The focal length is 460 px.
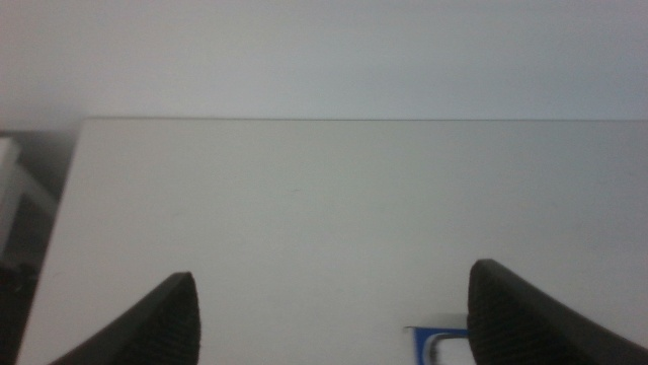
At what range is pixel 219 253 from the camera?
21.31 inches

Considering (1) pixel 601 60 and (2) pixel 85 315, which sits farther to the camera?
(1) pixel 601 60

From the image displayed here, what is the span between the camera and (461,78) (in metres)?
0.58

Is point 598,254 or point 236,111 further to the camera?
point 236,111

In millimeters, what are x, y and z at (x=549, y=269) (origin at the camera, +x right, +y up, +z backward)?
(254, -97, -530)

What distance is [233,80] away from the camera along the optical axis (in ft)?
1.86

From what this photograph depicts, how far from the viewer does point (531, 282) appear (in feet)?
1.72

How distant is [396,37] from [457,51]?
7.9 cm

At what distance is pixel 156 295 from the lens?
9.7 cm

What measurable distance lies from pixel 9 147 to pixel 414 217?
55.3cm

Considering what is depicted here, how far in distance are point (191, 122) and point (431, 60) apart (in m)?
0.33

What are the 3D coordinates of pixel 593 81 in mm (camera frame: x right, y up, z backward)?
(342, 133, -594)

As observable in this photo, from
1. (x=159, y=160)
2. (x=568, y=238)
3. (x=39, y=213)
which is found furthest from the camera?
(x=39, y=213)

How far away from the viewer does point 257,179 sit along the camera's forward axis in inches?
23.39

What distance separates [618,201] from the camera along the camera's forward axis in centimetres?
57.7

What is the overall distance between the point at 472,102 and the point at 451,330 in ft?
0.99

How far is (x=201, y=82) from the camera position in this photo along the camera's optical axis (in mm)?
565

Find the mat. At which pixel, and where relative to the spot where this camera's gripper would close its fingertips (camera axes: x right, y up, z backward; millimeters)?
(430, 340), offset (102, -132, -358)
